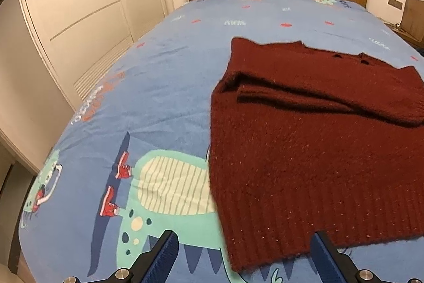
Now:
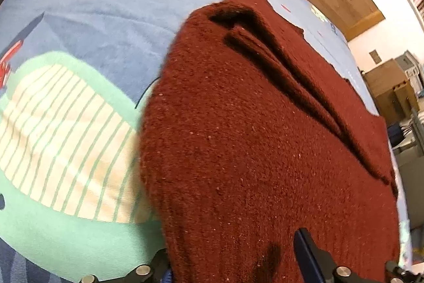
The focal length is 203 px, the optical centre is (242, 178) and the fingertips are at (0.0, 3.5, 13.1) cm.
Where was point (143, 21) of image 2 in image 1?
[189, 114]
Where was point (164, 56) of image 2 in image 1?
[209, 129]
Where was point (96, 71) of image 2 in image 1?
[180, 152]
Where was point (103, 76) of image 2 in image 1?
[184, 153]
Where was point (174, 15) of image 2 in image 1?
[204, 100]
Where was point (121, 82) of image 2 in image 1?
[194, 152]
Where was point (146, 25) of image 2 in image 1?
[192, 116]
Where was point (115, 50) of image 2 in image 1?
[183, 138]
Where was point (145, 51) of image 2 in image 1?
[198, 131]
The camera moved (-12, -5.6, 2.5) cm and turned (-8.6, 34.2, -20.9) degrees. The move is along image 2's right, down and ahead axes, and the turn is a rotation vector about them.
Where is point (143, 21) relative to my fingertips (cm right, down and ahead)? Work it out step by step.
Match in image 1: (189, 114)
Lens distortion: too large to triangulate
Depth by eye ~ 15.3 cm
Right of the camera ~ -11.0 cm
Down from the camera ~ -17.4 cm
From the fingertips = (right, down, depth) - fingertips = (-11.0, -17.4, 15.3) - (0.0, 3.5, 13.1) = (-11.0, -20.9, 2.2) cm
Is that point where the fingertips would close? no
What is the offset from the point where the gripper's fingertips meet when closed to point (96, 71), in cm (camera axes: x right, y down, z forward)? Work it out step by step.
Match in image 1: (180, 152)
Lens distortion: too large to triangulate
Depth by eye ~ 11.6 cm
Right of the camera ~ -12.0 cm
Down from the camera ~ -8.7 cm
From the fingertips = (right, down, depth) - fingertips = (-12.0, -8.7, 11.6) - (0.0, 3.5, 13.1) = (-12.0, -12.2, -1.5) cm
Is that point where the fingertips would close? no
